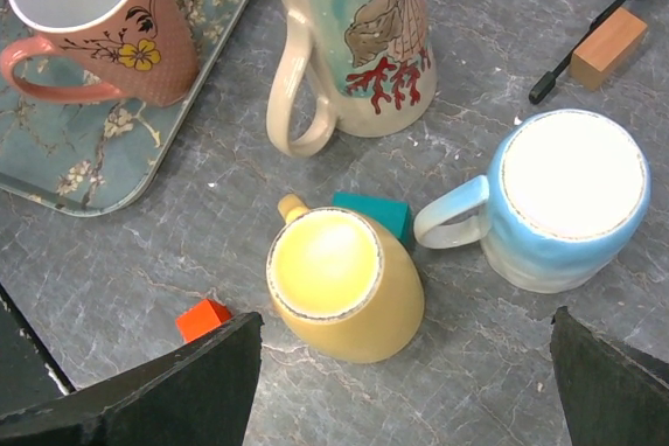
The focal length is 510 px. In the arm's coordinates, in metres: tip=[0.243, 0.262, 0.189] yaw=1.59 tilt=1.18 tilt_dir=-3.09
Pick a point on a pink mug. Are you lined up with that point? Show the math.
Pink mug: at (112, 25)
Spot straight below the gripper: (432, 371)
Gap right in the picture ≈ -0.175 m
Gap up in the picture ≈ 0.188 m
Picture right, in the arm's axes = (cos(yaw), sin(yaw)) = (cos(1.59), sin(1.59)) = (-0.019, 1.000)
Picture up, in the arm's axes = (-sin(yaw), cos(yaw)) = (-1.000, -0.019)
Move = gap right × picture right + gap up × picture up = -0.175 × (-0.019, 1.000) + 0.188 × (-1.000, -0.019) = (-0.185, -0.179) m
New position = tip + move = (0.243, 0.262) + (-0.185, -0.179) = (0.058, 0.083) m
Length of the move = √((-0.185)² + (-0.179)²) = 0.257 m
Lined up (within 0.02 m)? 0.257 ≥ 0.02, so no
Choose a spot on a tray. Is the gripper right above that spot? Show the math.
Tray: at (71, 155)
Spot straight below the gripper: (432, 371)
Gap right in the picture ≈ -0.271 m
Gap up in the picture ≈ 0.163 m
Picture right, in the arm's axes = (cos(yaw), sin(yaw)) = (cos(1.59), sin(1.59)) = (-0.019, 1.000)
Picture up, in the arm's axes = (-sin(yaw), cos(yaw)) = (-1.000, -0.019)
Move = gap right × picture right + gap up × picture up = -0.271 × (-0.019, 1.000) + 0.163 × (-1.000, -0.019) = (-0.158, -0.274) m
New position = tip + move = (0.243, 0.262) + (-0.158, -0.274) = (0.085, -0.012) m
Length of the move = √((-0.158)² + (-0.274)²) = 0.316 m
Lined up (within 0.02 m)? 0.316 ≥ 0.02, so no
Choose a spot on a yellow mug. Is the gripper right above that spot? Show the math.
Yellow mug: at (346, 290)
Spot straight below the gripper: (432, 371)
Gap right in the picture ≈ -0.034 m
Gap up in the picture ≈ 0.030 m
Picture right, in the arm's axes = (cos(yaw), sin(yaw)) = (cos(1.59), sin(1.59)) = (-0.019, 1.000)
Picture up, in the arm's axes = (-sin(yaw), cos(yaw)) = (-1.000, -0.019)
Move = gap right × picture right + gap up × picture up = -0.034 × (-0.019, 1.000) + 0.030 × (-1.000, -0.019) = (-0.029, -0.035) m
New position = tip + move = (0.243, 0.262) + (-0.029, -0.035) = (0.214, 0.227) m
Length of the move = √((-0.029)² + (-0.035)²) = 0.045 m
Lined up (within 0.02 m)? 0.045 ≥ 0.02, so no
